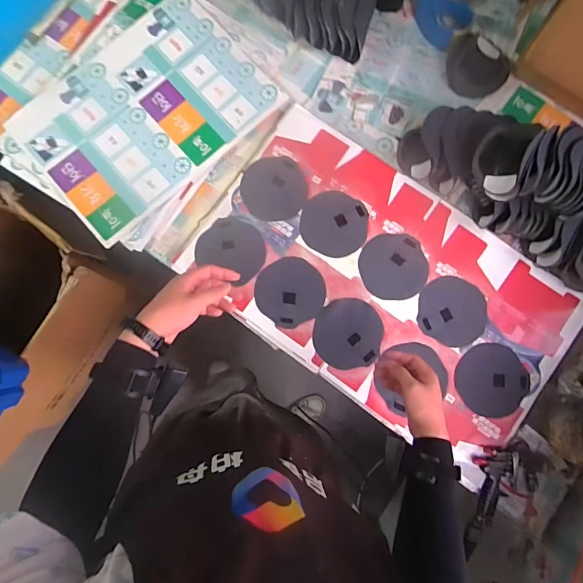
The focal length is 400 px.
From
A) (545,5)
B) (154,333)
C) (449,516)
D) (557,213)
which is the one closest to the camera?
(154,333)

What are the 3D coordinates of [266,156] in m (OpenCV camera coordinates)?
(-0.058, -0.312, 0.930)

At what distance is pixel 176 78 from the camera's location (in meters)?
0.960

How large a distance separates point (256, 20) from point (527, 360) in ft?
3.421

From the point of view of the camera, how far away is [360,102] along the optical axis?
37.61 inches

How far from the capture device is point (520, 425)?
863 mm

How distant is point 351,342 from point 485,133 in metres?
0.496

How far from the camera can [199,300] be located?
1.822 feet

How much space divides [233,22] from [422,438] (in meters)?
1.026

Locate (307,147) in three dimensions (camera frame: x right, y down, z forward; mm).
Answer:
(36, -332, 928)

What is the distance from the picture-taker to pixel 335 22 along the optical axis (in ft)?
2.935

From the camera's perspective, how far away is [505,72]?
0.968 meters

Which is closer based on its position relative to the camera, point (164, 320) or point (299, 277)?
point (164, 320)

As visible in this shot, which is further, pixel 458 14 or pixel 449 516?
pixel 458 14

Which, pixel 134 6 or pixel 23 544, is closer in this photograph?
pixel 23 544

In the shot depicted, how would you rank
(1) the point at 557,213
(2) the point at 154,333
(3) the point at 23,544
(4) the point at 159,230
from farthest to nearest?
(4) the point at 159,230 > (1) the point at 557,213 > (2) the point at 154,333 > (3) the point at 23,544

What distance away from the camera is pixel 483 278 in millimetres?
901

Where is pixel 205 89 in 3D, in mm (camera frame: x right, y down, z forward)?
(-203, -476, 953)

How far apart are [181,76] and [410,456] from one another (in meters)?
0.946

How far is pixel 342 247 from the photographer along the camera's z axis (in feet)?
2.960

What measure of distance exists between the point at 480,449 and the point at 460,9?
985 mm

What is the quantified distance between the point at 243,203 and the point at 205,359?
893 millimetres

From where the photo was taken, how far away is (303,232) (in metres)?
0.906
